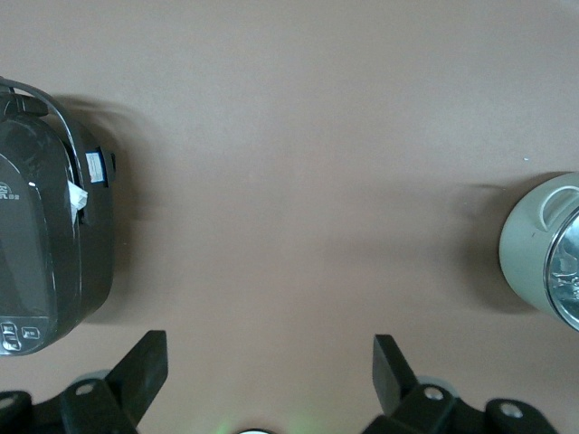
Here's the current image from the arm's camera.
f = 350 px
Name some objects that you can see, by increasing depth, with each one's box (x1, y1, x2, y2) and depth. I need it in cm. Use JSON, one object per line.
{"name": "black rice cooker", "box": [0, 78, 115, 356], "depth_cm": 45.7}
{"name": "light green electric pot", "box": [499, 173, 579, 331], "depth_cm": 50.9}

